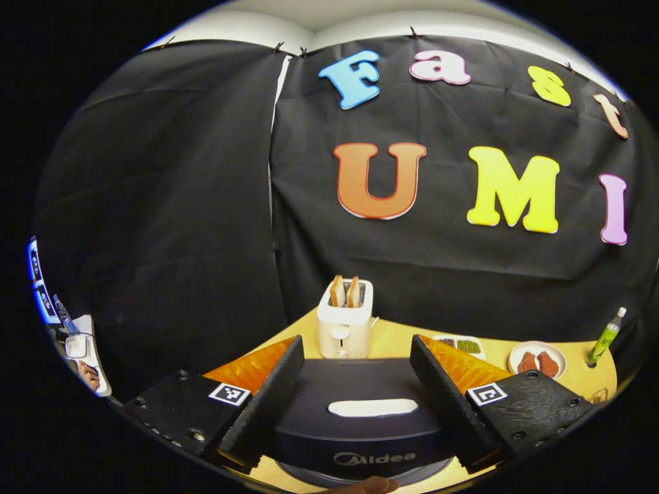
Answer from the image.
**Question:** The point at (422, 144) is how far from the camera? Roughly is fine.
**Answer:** 55 centimetres.

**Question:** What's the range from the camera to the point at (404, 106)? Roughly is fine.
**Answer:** 54 centimetres.

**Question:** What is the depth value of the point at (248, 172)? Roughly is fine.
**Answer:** 73 centimetres.

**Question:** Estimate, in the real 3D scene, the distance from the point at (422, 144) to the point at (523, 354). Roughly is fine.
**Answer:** 73 centimetres.

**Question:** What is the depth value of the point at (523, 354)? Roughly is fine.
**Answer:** 32 centimetres.

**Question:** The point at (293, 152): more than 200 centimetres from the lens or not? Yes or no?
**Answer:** No.

